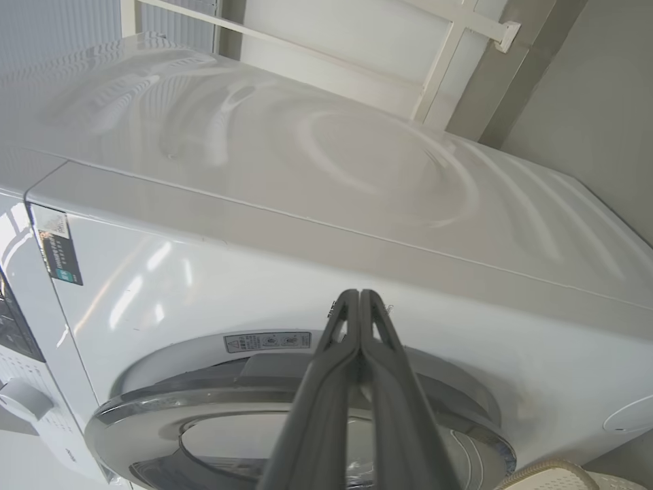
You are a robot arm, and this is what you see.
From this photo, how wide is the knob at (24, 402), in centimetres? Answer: 3.5 cm.
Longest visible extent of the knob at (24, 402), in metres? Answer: 0.053 m.
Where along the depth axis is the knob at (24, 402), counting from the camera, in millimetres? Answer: 349 mm.
